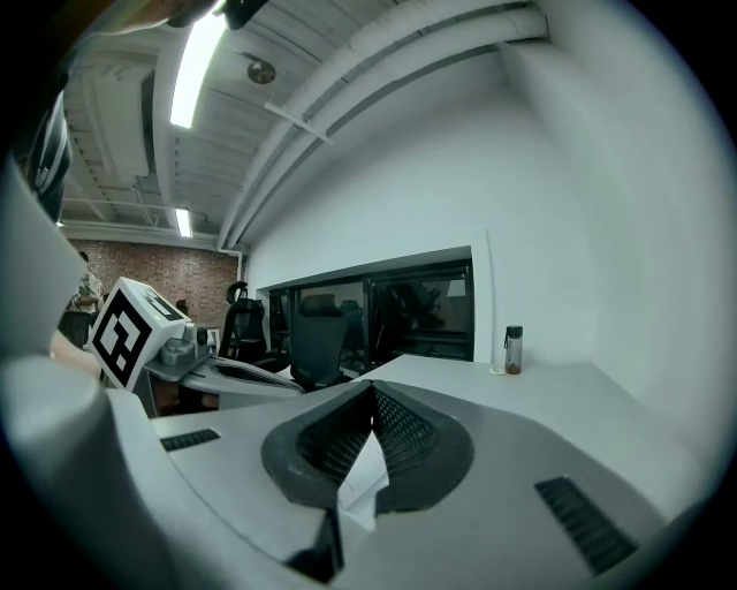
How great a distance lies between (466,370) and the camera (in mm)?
697

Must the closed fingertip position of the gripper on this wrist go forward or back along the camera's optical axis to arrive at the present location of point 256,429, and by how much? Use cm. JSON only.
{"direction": "back", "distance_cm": 6.0}

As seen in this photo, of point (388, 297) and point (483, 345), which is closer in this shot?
point (483, 345)

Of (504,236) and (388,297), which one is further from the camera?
(388,297)

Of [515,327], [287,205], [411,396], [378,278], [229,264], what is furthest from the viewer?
[229,264]

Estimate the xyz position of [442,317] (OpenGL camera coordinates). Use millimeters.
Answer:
(528, -165, -1245)

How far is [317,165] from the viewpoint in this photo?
1683 mm

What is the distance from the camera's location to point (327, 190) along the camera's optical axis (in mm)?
1639

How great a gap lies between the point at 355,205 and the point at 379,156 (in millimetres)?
481

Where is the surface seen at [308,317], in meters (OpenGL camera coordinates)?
(-0.534, -0.183, -1.387)

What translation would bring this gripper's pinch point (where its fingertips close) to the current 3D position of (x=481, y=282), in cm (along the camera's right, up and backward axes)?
(55.4, 11.6, -67.7)

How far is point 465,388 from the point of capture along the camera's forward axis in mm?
533

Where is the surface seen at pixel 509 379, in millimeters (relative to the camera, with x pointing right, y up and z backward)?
(528, -324, -528)

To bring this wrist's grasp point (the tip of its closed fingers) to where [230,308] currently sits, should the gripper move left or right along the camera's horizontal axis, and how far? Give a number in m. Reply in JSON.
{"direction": "left", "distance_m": 0.803}

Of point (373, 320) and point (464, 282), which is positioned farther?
point (373, 320)

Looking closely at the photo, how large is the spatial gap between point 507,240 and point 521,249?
0.082 m

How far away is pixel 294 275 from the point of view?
6.378 feet

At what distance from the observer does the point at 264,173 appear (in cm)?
149.9

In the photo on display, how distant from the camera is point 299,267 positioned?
1863 mm

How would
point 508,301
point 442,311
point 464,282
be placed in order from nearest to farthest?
point 508,301, point 464,282, point 442,311

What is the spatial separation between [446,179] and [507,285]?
0.720m

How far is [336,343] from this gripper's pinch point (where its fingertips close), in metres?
1.196

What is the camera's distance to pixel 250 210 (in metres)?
1.971

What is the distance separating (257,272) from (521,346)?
3698mm

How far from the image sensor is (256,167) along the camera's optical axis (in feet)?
4.171

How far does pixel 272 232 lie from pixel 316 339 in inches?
88.11

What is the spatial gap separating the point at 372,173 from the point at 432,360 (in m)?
1.459
